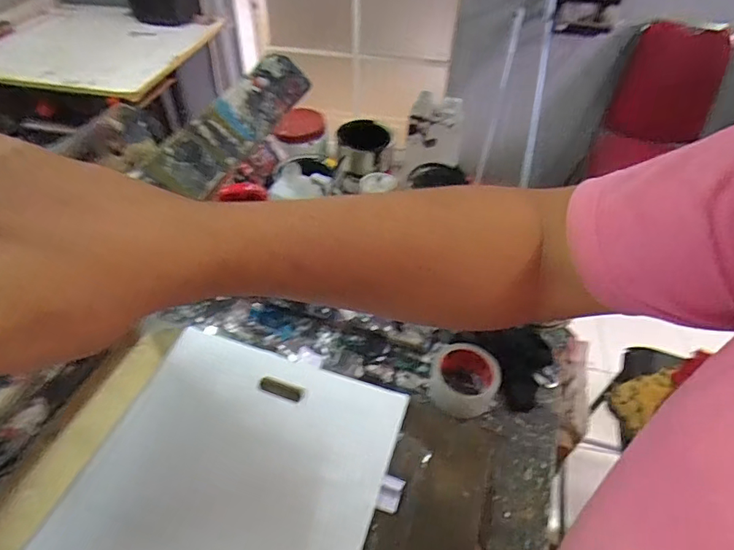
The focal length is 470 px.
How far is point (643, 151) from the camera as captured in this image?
84.54 inches

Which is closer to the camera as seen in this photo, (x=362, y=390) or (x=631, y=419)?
(x=362, y=390)

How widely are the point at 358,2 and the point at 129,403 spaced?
1.81m

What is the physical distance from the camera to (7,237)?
17.6 cm

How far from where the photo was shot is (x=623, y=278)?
277mm

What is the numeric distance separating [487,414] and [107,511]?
51.2 cm

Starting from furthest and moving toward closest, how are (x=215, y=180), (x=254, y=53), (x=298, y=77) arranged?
1. (x=254, y=53)
2. (x=298, y=77)
3. (x=215, y=180)

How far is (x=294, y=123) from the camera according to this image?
0.87 m

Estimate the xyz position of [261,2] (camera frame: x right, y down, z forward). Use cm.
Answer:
(-47.2, -121.5, 210.9)

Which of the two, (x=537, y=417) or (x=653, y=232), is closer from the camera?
(x=653, y=232)

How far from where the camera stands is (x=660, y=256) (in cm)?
26.0

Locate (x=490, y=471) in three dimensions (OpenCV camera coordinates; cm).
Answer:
(16.3, 25.9, 62.4)

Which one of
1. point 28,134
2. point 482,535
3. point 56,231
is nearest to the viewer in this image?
point 56,231

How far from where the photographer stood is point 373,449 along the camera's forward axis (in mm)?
633

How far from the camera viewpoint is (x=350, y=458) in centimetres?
63.3

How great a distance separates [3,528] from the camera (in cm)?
55.9

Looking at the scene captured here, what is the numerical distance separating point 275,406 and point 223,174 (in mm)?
460

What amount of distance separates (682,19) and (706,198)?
6.959 ft

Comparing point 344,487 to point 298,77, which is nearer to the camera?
point 298,77

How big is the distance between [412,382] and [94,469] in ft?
1.44

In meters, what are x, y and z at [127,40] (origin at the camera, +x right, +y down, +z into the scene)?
(-0.917, -0.899, 1.817)

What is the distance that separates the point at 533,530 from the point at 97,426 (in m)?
0.58

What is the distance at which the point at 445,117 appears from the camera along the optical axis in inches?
32.23
